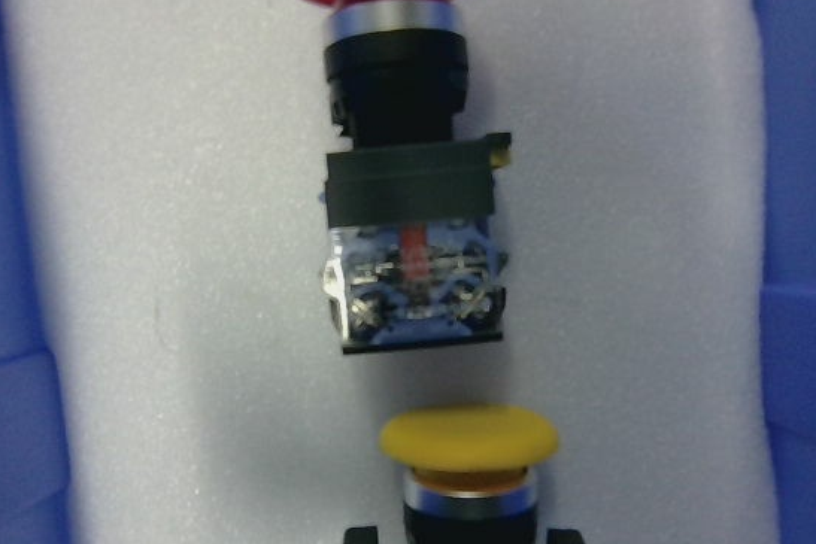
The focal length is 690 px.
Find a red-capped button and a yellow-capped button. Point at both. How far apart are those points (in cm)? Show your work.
Red-capped button: at (412, 245), depth ~ 13.3 cm
Yellow-capped button: at (467, 440), depth ~ 14.5 cm
Difference in the image plane ~ 4.1 cm
Depth difference = 14.5 - 13.3 = 1.2 cm
Distance = sqrt(difference in the image plane**2 + depth difference**2) = sqrt(4.1**2 + 1.2**2) = 4.3 cm
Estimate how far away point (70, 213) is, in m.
0.161
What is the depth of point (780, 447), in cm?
16.6
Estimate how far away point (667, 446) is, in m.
0.170
